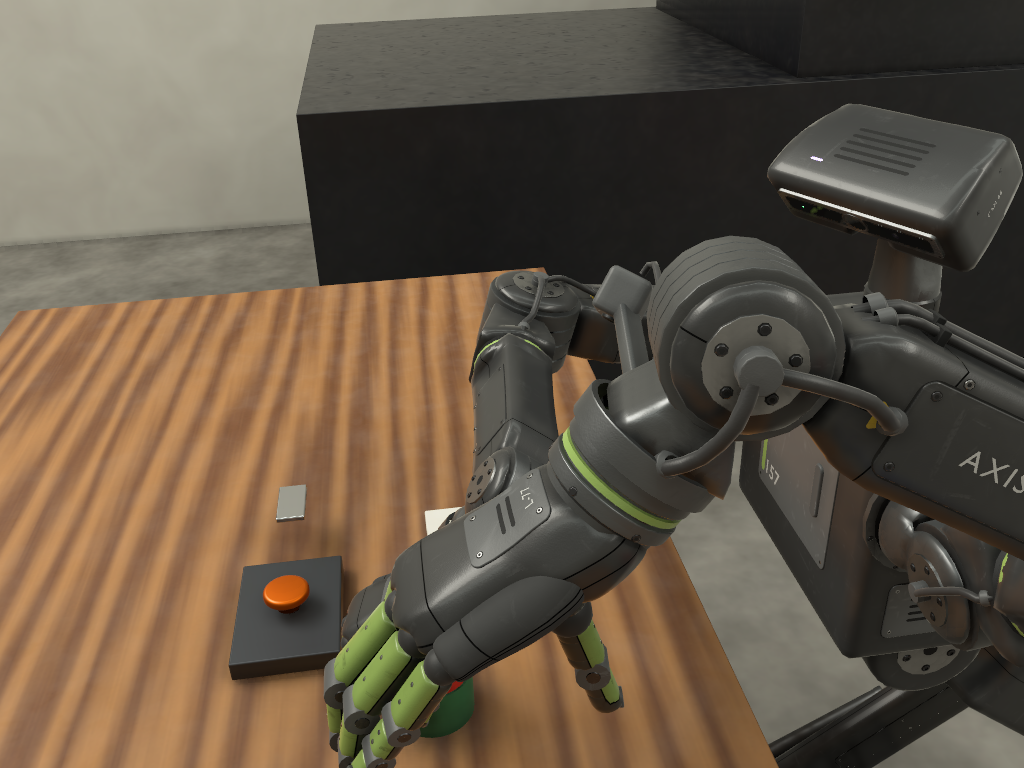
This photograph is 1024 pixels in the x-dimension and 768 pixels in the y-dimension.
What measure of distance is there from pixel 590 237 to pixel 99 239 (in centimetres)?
292.6

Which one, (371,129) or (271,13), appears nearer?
(371,129)

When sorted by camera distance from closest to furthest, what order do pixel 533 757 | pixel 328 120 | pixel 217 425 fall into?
pixel 533 757 < pixel 217 425 < pixel 328 120

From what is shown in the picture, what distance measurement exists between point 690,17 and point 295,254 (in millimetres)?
1974

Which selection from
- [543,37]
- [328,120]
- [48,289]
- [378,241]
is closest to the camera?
[328,120]

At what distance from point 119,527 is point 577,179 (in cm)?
153.4

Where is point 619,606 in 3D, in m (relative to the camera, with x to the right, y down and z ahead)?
(0.106, 0.218, 0.944)

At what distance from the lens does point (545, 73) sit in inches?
97.71

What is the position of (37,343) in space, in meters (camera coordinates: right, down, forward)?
(-0.744, -0.063, 1.507)

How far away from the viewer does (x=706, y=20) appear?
115.24 inches

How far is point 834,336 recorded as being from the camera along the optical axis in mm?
336

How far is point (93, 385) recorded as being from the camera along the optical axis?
1379mm

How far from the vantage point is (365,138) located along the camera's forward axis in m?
2.21

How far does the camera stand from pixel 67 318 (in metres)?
1.59

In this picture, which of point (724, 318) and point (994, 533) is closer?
point (724, 318)

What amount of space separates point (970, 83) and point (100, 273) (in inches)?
131.40

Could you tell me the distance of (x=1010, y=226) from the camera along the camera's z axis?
2568 millimetres

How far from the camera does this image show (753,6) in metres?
2.56

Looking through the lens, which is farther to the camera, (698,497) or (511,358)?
(511,358)

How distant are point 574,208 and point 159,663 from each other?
169.5 cm

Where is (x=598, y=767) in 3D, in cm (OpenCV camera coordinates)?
(7.0, 31.1, 77.9)

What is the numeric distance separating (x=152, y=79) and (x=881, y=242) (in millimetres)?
3982

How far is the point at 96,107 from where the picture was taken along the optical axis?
4.16 meters
